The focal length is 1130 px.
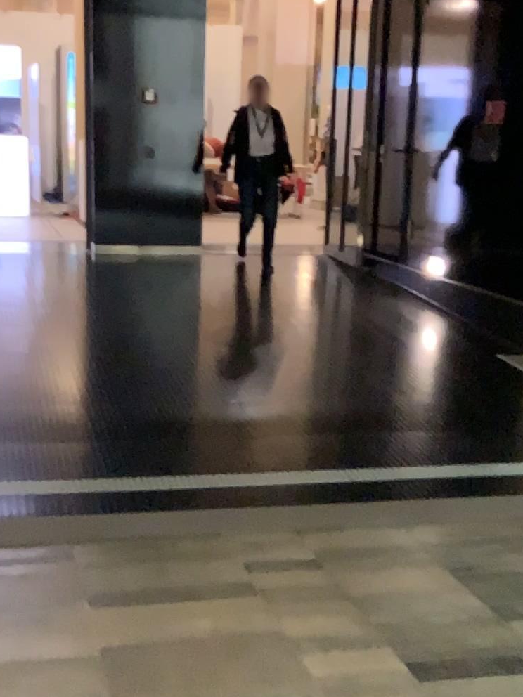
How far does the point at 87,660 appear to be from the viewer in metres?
3.34

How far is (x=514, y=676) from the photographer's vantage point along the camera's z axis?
3.32 meters

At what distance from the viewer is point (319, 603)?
12.6 feet

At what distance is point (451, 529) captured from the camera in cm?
463

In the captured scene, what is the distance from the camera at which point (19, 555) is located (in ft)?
13.7

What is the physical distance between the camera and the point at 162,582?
13.0 feet
